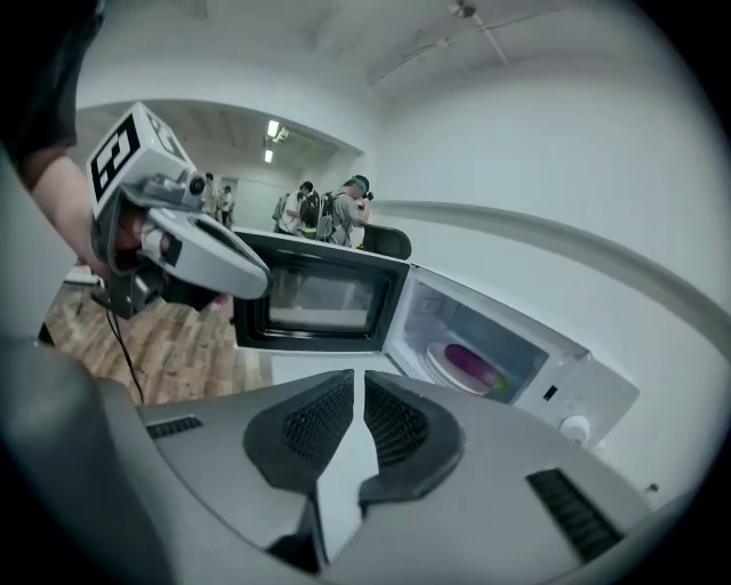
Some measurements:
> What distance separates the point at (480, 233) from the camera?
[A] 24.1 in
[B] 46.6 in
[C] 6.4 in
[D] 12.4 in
[B] 46.6 in
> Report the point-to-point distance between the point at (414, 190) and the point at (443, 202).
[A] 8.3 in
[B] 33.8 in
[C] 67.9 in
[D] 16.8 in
[D] 16.8 in
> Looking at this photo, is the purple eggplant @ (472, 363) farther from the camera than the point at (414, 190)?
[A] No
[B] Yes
[A] No
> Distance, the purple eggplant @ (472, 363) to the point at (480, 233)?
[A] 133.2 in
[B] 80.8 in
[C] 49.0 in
[C] 49.0 in
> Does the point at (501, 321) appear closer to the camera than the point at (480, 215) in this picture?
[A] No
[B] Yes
[B] Yes
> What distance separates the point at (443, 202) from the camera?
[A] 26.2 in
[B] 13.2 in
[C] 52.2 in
[C] 52.2 in
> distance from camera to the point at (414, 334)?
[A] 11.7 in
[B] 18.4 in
[B] 18.4 in
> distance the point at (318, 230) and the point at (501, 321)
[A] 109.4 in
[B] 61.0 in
[B] 61.0 in
